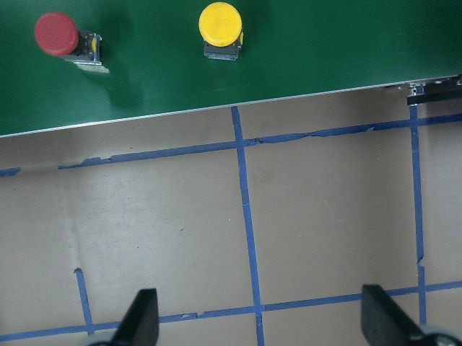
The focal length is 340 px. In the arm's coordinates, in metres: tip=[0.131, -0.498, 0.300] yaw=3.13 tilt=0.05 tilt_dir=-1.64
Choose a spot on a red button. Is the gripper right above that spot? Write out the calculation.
Red button: at (56, 32)
Where the gripper would land: (241, 202)
Error right in the image ≈ -0.168 m
Error up in the image ≈ 0.180 m
Image right, in the arm's axes = (cos(yaw), sin(yaw)) = (cos(3.13), sin(3.13)) = (-1.000, 0.012)
Image up, in the arm's axes = (-sin(yaw), cos(yaw)) = (-0.012, -1.000)
Move = error right · image right + error up · image up = -0.168 · (-1.000, 0.012) + 0.180 · (-0.012, -1.000) = (0.166, -0.182) m
Goal = tip + move = (0.131, -0.498) + (0.166, -0.182) = (0.297, -0.680) m
Distance to move = √(0.166² + (-0.182)²) = 0.246 m
Lined up (within 0.02 m)? 0.246 ≥ 0.02, so no
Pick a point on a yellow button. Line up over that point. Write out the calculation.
Yellow button: at (220, 23)
Where the gripper would land: (241, 202)
Error right in the image ≈ -0.020 m
Error up in the image ≈ 0.192 m
Image right, in the arm's axes = (cos(yaw), sin(yaw)) = (cos(3.13), sin(3.13)) = (-1.000, 0.012)
Image up, in the arm's axes = (-sin(yaw), cos(yaw)) = (-0.012, -1.000)
Move = error right · image right + error up · image up = -0.020 · (-1.000, 0.012) + 0.192 · (-0.012, -1.000) = (0.018, -0.192) m
Goal = tip + move = (0.131, -0.498) + (0.018, -0.192) = (0.149, -0.690) m
Distance to move = √(0.018² + (-0.192)²) = 0.193 m
Lined up to begin with (within 0.02 m)? 0.193 ≥ 0.02, so no
